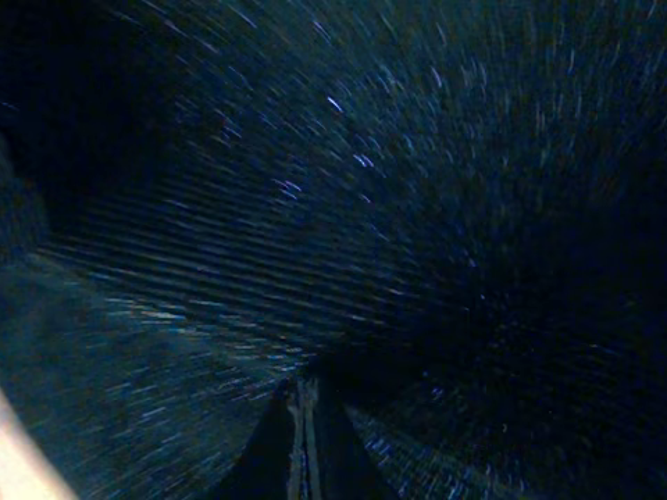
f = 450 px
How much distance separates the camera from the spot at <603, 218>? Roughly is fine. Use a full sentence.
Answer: The estimated depth of the spot at <603, 218> from the camera is 10 centimeters.
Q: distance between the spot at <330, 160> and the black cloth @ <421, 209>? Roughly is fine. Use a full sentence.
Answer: The direct distance between the spot at <330, 160> and the black cloth @ <421, 209> works out to 3 centimeters.
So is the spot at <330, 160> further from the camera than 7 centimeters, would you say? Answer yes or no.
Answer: yes
